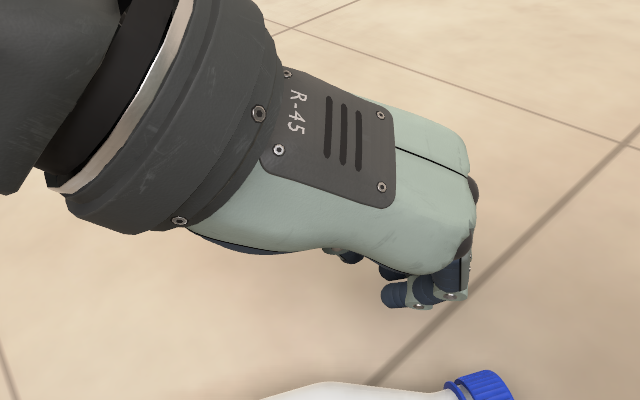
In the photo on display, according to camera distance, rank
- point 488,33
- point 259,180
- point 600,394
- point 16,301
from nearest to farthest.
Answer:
point 259,180 < point 600,394 < point 16,301 < point 488,33

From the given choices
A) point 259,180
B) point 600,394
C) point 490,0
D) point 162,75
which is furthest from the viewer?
point 490,0

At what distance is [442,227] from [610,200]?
0.873 ft

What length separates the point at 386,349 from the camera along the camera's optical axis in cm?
26.1

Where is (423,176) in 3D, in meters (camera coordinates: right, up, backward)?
(0.030, 0.007, -0.134)

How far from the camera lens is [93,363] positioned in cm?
27.5

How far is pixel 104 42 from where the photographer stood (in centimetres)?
7.6

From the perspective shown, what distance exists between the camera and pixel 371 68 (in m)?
0.531

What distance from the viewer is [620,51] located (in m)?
0.498

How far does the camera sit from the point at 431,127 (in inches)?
5.75

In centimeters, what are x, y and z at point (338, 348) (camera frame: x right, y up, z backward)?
(1.1, -8.6, -26.5)

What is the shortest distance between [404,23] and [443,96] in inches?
8.16

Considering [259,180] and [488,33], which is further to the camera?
[488,33]

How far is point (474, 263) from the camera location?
0.301m

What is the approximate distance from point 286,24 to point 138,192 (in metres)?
0.633

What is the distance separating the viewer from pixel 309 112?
11.8 cm

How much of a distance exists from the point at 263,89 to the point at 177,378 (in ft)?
0.715

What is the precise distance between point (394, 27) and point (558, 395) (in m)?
0.508

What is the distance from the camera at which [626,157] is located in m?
0.365

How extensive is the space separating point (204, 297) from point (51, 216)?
179 millimetres

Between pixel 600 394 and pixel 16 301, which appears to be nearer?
pixel 600 394

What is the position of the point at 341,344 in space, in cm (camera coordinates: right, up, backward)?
(1.3, -8.4, -26.6)

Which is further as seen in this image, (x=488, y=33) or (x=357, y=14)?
(x=357, y=14)
